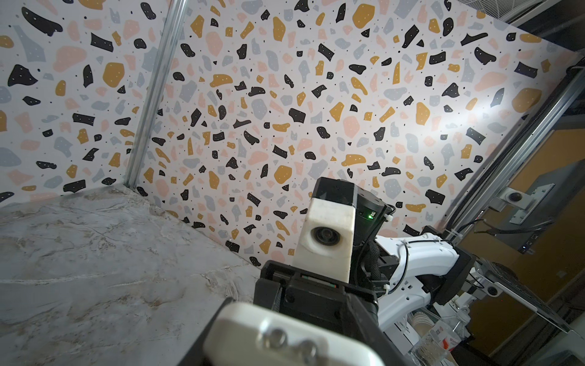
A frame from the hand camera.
> Could you check if point <396, 62> is closer to the camera than 2 metres? Format: JSON
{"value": true}
> Guess how far point <237, 25> is from the lens. Give it in m. Format: JSON
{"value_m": 0.626}
> Seen from the camera, which is farther off, point <81, 282> or point <376, 220>? Format: JSON
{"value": "point <81, 282>"}
> Tell me the distance from the viewpoint to point <214, 230>. Give it in m. Format: JSON
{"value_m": 0.775}
> Less than 0.9 metres from the camera: is that where point <110, 190> is? Format: JSON
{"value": true}
> Can you tell how far point <424, 202> is from the camera? Give it in m. Format: JSON
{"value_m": 0.672}
> Between point <110, 190> and point <396, 62>, how far is it? Give it in m. Format: JSON
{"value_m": 0.963}
